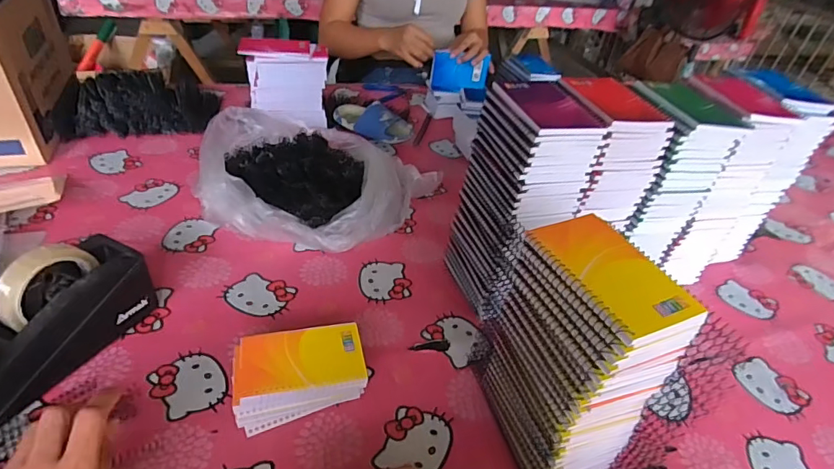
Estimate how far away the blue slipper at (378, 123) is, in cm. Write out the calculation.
Edge pixels: (338, 106), (411, 138)
Real size parallel to the image plane ~ 16.7 cm
Apparent size = sqrt((411 - 338)**2 + (138 - 106)**2) = 80 px
Focal length ~ 480 px
Distance from the camera = focal length * real size / apparent size = 480 * 16.7 / 80 = 100.2 cm
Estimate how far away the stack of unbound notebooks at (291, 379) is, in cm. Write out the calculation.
Edge pixels: (232, 390), (365, 359)
Real size parallel to the image plane ~ 15.0 cm
Apparent size = sqrt((365 - 232)**2 + (390 - 359)**2) = 137 px
Distance from the camera = focal length * real size / apparent size = 480 * 15.0 / 137 = 52.6 cm
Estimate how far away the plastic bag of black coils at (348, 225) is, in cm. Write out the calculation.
Edge pixels: (203, 133), (435, 191)
Real size parallel to the image plane ~ 39.3 cm
Apparent size = sqrt((435 - 203)**2 + (191 - 133)**2) = 239 px
Distance from the camera = focal length * real size / apparent size = 480 * 39.3 / 239 = 78.9 cm
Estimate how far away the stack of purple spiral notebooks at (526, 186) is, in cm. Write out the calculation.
Edge pixels: (560, 84), (476, 310)
Real size parallel to the image plane ~ 31.3 cm
Apparent size = sqrt((560 - 476)**2 + (310 - 84)**2) = 241 px
Distance from the camera = focal length * real size / apparent size = 480 * 31.3 / 241 = 62.3 cm
